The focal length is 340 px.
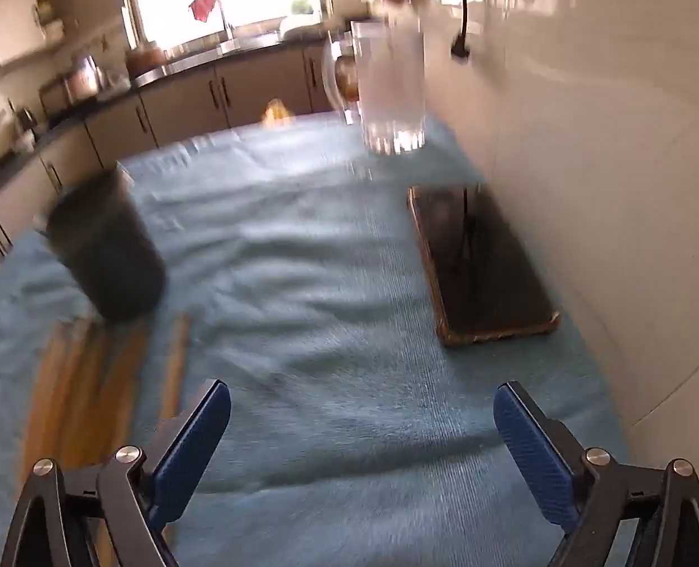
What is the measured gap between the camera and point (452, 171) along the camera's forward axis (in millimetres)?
325

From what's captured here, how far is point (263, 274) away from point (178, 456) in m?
0.18

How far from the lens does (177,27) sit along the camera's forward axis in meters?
1.42

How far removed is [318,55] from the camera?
3.791 feet

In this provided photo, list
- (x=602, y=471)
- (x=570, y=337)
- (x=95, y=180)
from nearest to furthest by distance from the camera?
(x=602, y=471) → (x=570, y=337) → (x=95, y=180)

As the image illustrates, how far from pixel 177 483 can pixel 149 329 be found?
0.593 ft

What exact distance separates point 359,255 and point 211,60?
4.508ft

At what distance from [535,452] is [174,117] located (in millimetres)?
1643

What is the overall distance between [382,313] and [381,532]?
12.6cm

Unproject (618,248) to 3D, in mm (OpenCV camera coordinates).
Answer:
(264, -35, 261)

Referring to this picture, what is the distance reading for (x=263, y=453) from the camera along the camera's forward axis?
0.15m

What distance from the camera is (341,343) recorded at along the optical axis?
19.6cm

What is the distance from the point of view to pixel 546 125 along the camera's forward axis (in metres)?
0.34

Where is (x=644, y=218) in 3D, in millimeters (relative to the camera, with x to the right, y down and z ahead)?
(260, -59, 216)

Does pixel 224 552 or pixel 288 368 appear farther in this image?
pixel 288 368

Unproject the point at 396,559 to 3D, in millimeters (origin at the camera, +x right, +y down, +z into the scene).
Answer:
(19, 117, 109)

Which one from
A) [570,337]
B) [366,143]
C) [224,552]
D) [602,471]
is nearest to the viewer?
[602,471]

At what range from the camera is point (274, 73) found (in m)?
1.19

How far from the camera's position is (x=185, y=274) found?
0.25 m

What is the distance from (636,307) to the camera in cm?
24.1

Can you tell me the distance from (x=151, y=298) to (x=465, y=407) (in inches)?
9.32

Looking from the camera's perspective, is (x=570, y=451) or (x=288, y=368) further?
(x=288, y=368)

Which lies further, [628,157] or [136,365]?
[628,157]
